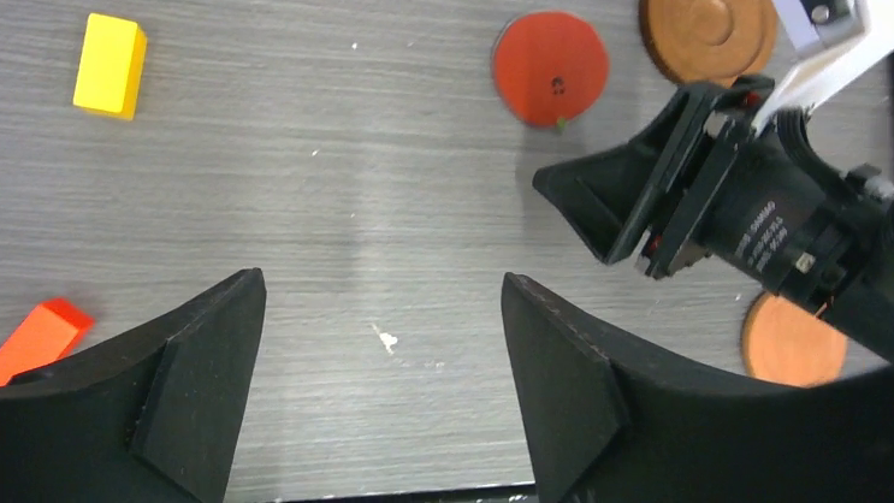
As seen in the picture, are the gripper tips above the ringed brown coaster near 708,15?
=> no
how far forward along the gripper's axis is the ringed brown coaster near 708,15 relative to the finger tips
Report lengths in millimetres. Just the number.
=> 272
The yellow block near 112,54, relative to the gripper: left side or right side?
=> left
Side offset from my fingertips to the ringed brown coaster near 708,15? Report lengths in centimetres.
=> right 23.6
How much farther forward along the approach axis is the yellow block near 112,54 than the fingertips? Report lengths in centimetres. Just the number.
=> 16.5
